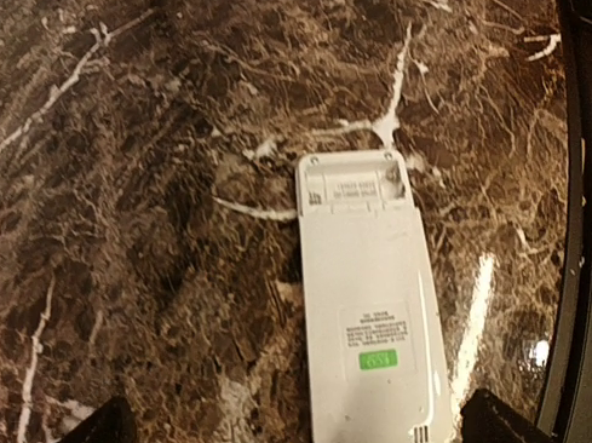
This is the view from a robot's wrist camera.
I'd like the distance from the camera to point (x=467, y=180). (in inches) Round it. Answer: 8 in
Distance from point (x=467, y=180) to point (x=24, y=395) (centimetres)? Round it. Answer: 25 cm
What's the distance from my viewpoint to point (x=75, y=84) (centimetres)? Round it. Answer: 25 cm
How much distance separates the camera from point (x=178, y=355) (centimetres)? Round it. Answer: 17 cm
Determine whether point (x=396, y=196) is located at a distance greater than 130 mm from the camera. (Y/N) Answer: Y
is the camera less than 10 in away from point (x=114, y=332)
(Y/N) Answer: Y
